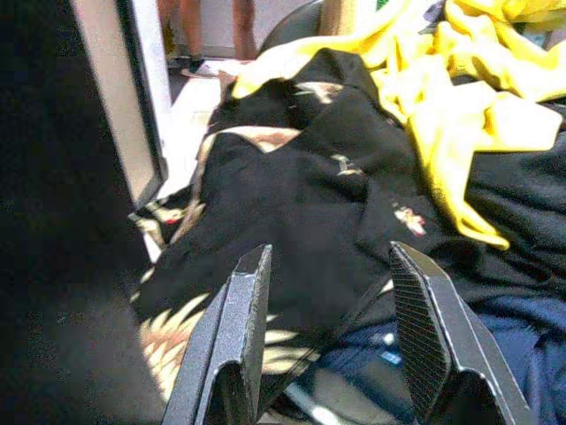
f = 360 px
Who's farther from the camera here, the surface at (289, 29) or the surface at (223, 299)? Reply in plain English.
Looks like the surface at (289, 29).
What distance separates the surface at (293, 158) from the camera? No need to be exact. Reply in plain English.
0.22m, roughly.
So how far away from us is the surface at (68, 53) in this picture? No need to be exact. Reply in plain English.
Estimated at 0.34m.
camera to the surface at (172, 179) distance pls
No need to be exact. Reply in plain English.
Close to 1.18m.
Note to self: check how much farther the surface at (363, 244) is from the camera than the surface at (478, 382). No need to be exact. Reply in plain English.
Roughly 0.13m farther from the camera.
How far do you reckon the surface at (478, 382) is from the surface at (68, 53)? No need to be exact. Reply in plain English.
About 0.41m apart.
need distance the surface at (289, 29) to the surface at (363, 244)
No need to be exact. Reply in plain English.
Just about 0.38m.
